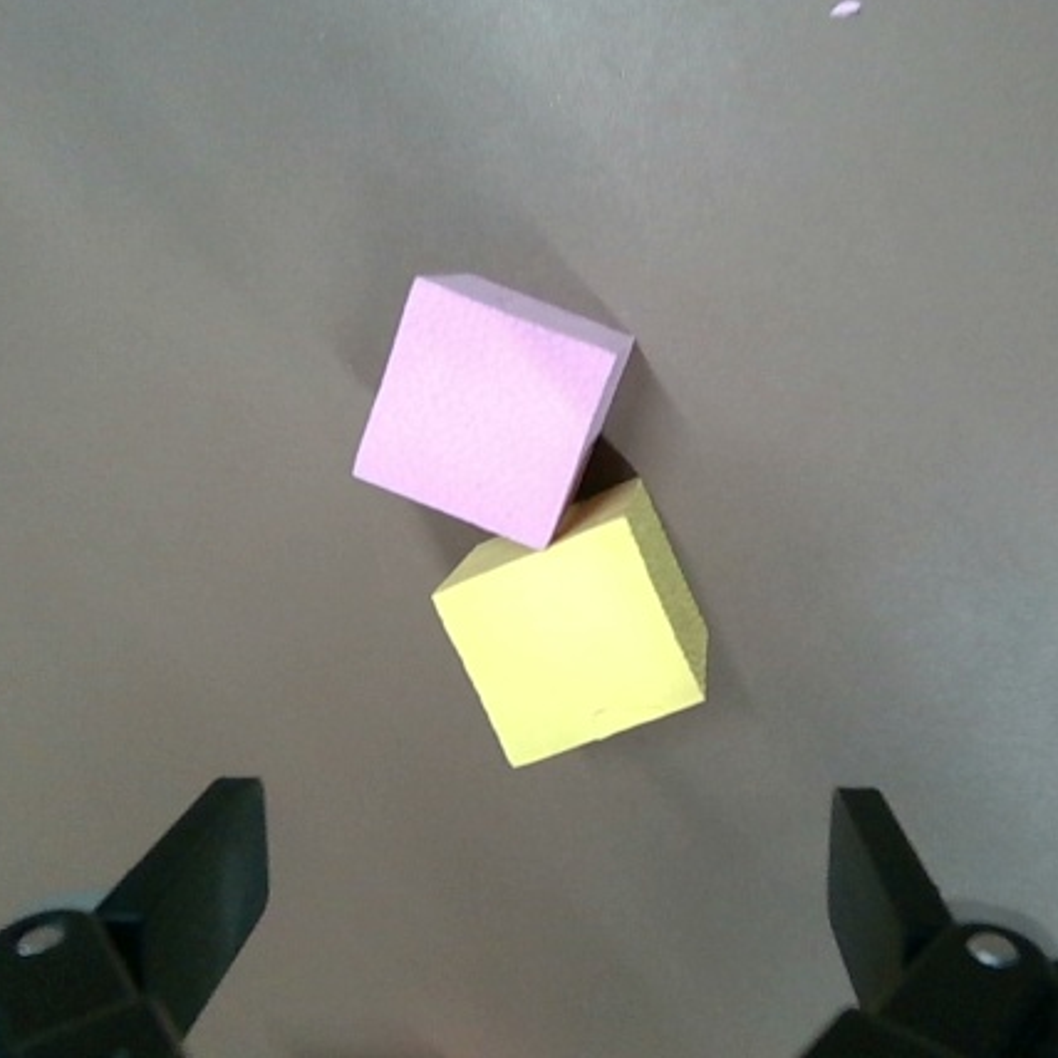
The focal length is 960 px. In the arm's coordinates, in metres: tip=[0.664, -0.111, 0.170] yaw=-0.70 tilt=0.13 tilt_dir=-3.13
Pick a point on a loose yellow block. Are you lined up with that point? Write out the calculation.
Loose yellow block: at (571, 655)
Going straight down, the gripper lands at: (613, 620)
Offset right in the picture ≈ -0.013 m
Offset up in the picture ≈ -0.011 m
Picture right, in the arm's axes = (cos(yaw), sin(yaw)) = (cos(-0.70), sin(-0.70)) = (0.765, -0.644)
Picture up, in the arm's axes = (-sin(yaw), cos(yaw)) = (0.644, 0.765)
Move = offset right × picture right + offset up × picture up = -0.013 × (0.765, -0.644) + (-0.011) × (0.644, 0.765) = (-0.017, 0.000) m
Target = tip + move = (0.664, -0.111) + (-0.017, 0.000) = (0.647, -0.111) m
Distance to move = √((-0.017)² + 0.000²) = 0.017 m
Lined up (within 0.02 m)? 0.017 < 0.02, so yes
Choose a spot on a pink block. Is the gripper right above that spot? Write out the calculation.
Pink block: at (491, 407)
Going straight down, the gripper lands at: (613, 620)
Offset right in the picture ≈ -0.032 m
Offset up in the picture ≈ 0.063 m
Picture right, in the arm's axes = (cos(yaw), sin(yaw)) = (cos(-0.70), sin(-0.70)) = (0.765, -0.644)
Picture up, in the arm's axes = (-sin(yaw), cos(yaw)) = (0.644, 0.765)
Move = offset right × picture right + offset up × picture up = -0.032 × (0.765, -0.644) + 0.063 × (0.644, 0.765) = (0.016, 0.069) m
Target = tip + move = (0.664, -0.111) + (0.016, 0.069) = (0.680, -0.042) m
Distance to move = √(0.016² + 0.069²) = 0.071 m
Lined up (within 0.02 m)? 0.071 ≥ 0.02, so no
